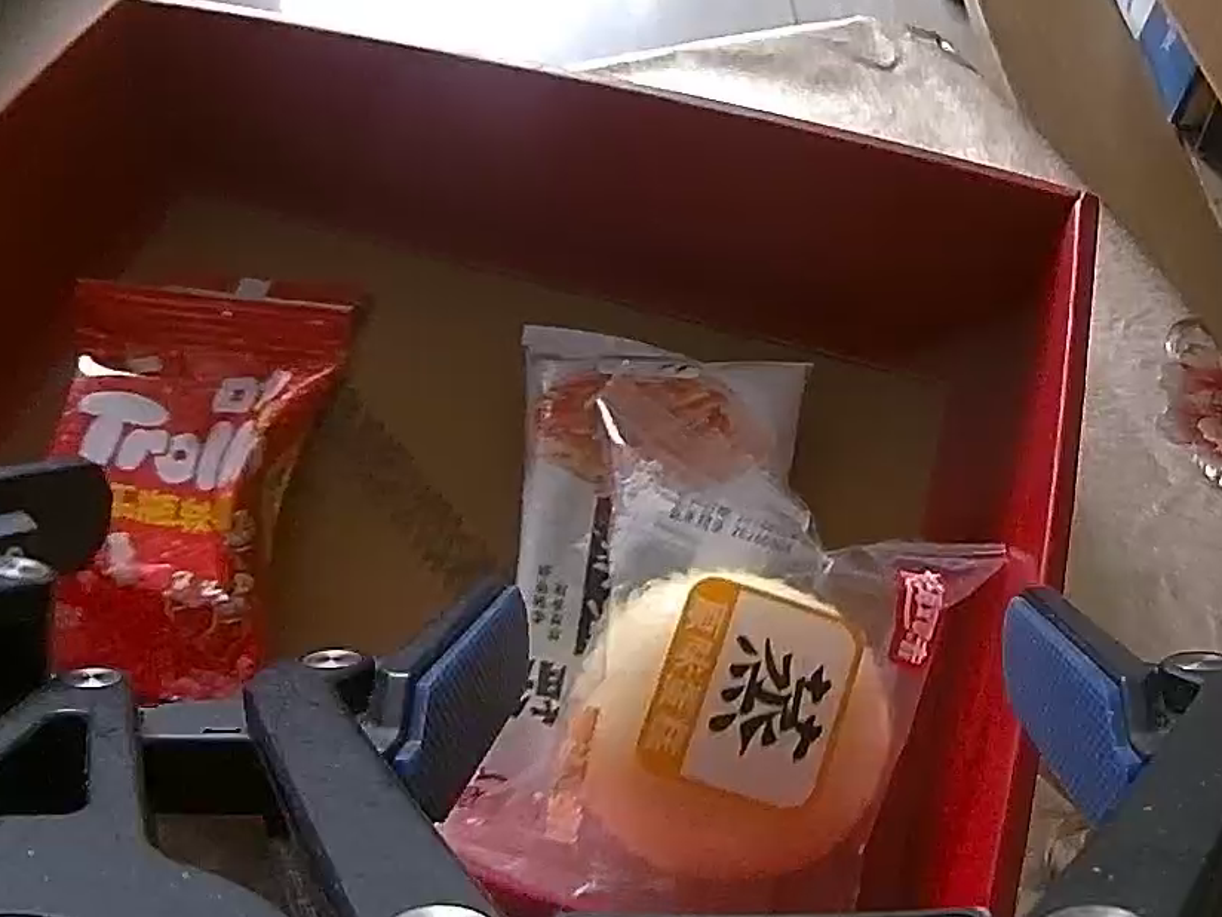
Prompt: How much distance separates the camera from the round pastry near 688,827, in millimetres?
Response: around 172 mm

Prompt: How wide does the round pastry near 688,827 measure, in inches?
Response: around 2.1 in

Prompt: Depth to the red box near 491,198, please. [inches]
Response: around 11.6 in

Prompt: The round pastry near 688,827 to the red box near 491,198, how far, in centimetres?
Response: around 18.4 cm

